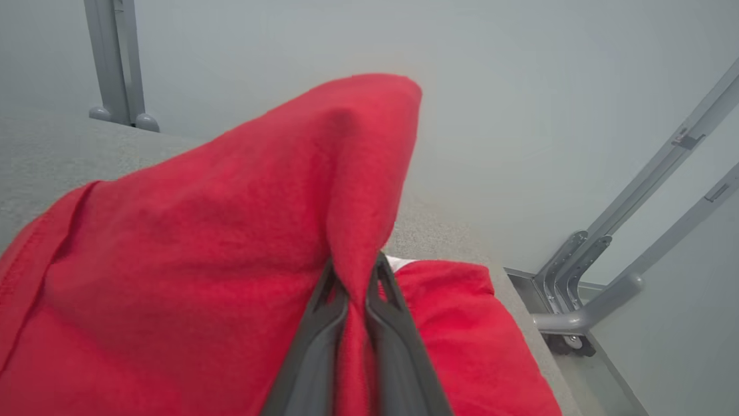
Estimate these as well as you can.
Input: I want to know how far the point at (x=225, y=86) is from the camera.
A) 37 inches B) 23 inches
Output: B
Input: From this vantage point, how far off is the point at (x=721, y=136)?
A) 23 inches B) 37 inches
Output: A
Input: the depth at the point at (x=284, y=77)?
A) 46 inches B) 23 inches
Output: B
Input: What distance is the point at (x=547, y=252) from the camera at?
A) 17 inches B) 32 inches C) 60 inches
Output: B
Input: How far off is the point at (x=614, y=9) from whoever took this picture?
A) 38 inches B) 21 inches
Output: B
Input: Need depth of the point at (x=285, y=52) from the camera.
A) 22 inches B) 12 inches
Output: A
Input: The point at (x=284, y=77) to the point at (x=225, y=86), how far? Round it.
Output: 4 inches
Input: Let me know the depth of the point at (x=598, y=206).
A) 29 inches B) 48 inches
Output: A
